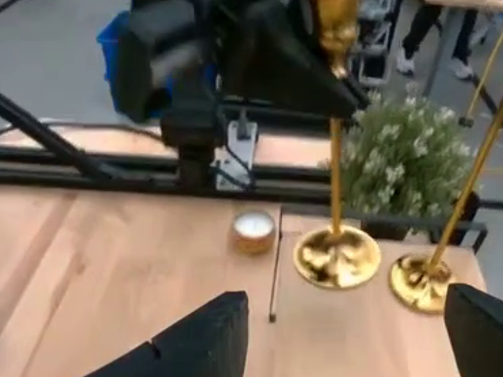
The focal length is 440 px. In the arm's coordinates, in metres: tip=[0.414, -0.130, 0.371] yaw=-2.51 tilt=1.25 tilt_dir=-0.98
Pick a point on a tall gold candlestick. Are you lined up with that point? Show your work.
Tall gold candlestick: at (420, 274)
Going straight down, the gripper lands: below the picture
Error right in the picture ~ 0.118 m
Error up in the picture ~ 0.212 m
Picture right, in the arm's axes = (cos(yaw), sin(yaw)) = (cos(-2.51), sin(-2.51)) = (-0.807, -0.590)
Picture up, in the arm's axes = (-sin(yaw), cos(yaw)) = (0.590, -0.807)
Move = error right * picture right + error up * picture up = 0.118 * (-0.807, -0.590) + 0.212 * (0.590, -0.807) = (0.030, -0.241) m
Goal = tip + move = (0.414, -0.130) + (0.030, -0.241) = (0.444, -0.371) m
Distance to move = sqrt(0.030**2 + (-0.241)**2) = 0.243 m
Lined up (within 0.02 m)? 0.243 >= 0.02, so no
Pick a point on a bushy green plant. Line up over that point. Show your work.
Bushy green plant: at (406, 152)
Going straight down, the gripper lands: below the picture
Error right in the picture ~ 0.123 m
Error up in the picture ~ 0.367 m
Picture right, in the arm's axes = (cos(yaw), sin(yaw)) = (cos(-2.51), sin(-2.51)) = (-0.807, -0.590)
Picture up, in the arm's axes = (-sin(yaw), cos(yaw)) = (0.590, -0.807)
Move = error right * picture right + error up * picture up = 0.123 * (-0.807, -0.590) + 0.367 * (0.590, -0.807) = (0.117, -0.369) m
Goal = tip + move = (0.414, -0.130) + (0.117, -0.369) = (0.531, -0.499) m
Distance to move = sqrt(0.117**2 + (-0.369)**2) = 0.387 m
Lined up before the move (within 0.02 m)? 0.387 >= 0.02, so no
